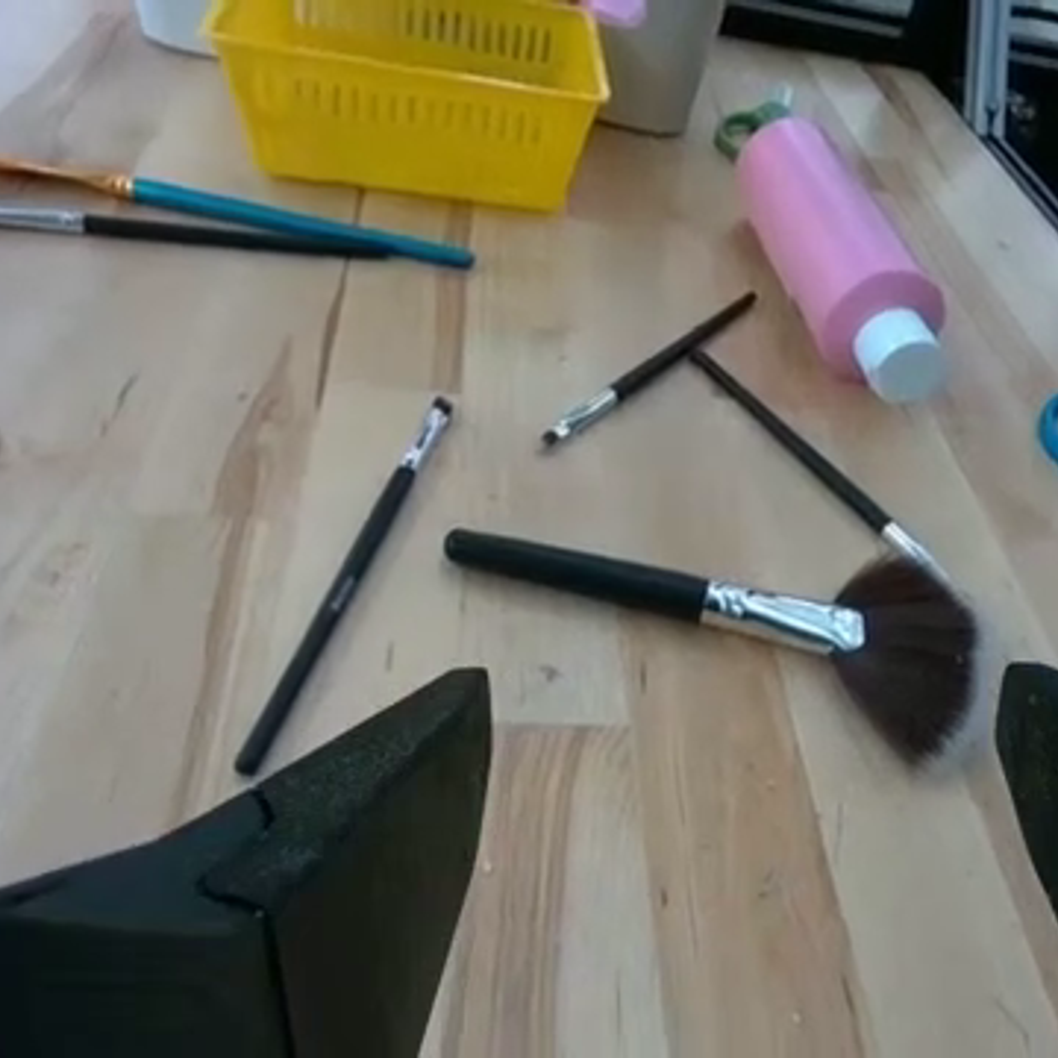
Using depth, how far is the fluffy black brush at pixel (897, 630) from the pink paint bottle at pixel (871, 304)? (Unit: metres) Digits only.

0.134

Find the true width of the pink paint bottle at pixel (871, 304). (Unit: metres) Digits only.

0.045

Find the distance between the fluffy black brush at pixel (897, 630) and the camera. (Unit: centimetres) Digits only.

25.7

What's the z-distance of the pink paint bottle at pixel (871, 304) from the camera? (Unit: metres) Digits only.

0.337

